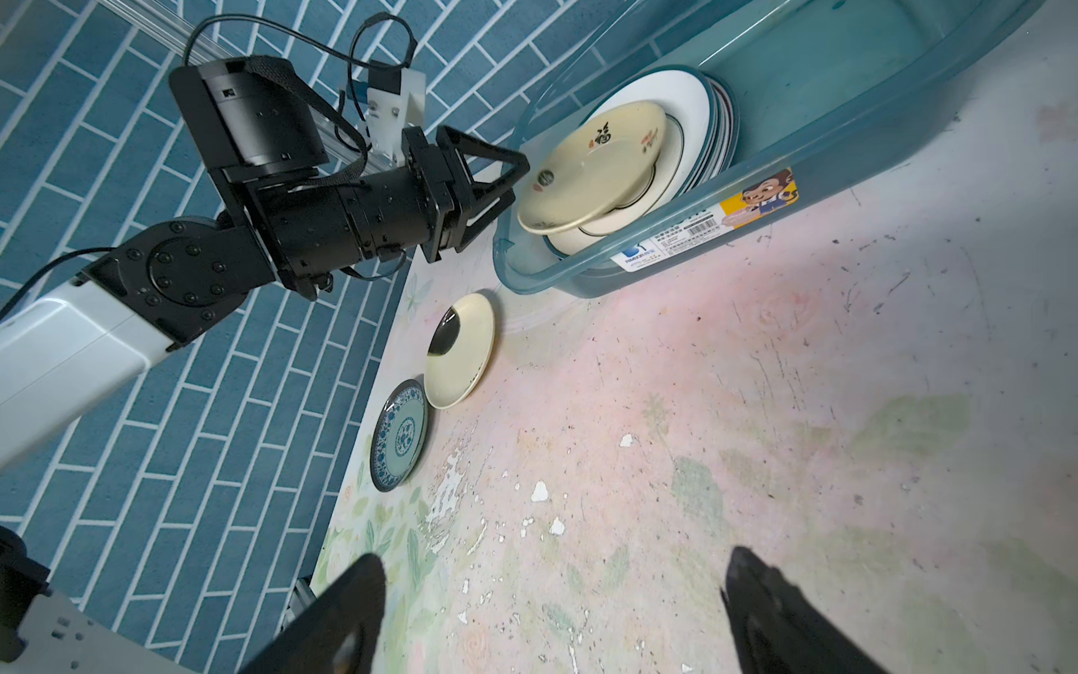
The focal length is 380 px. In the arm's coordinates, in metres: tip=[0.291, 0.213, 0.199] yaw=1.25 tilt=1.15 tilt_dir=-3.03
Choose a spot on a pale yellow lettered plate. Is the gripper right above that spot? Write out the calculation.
Pale yellow lettered plate: at (595, 169)
Where the gripper would land: (775, 572)
Error right in the image: about -0.052 m
Error up in the image: about 0.305 m
Image right, in the arm's axes = (cos(yaw), sin(yaw)) = (cos(1.25), sin(1.25)) = (0.315, 0.949)
Image up, in the arm's axes = (-sin(yaw), cos(yaw)) = (-0.949, 0.315)
Move = error right * image right + error up * image up = -0.052 * (0.315, 0.949) + 0.305 * (-0.949, 0.315) = (-0.306, 0.047) m
New position = tip + move = (0.291, 0.213) + (-0.306, 0.047) = (-0.015, 0.260) m
Distance to move = sqrt((-0.306)^2 + 0.047^2) = 0.310 m
Lined up (within 0.02 m)? 0.310 >= 0.02, so no
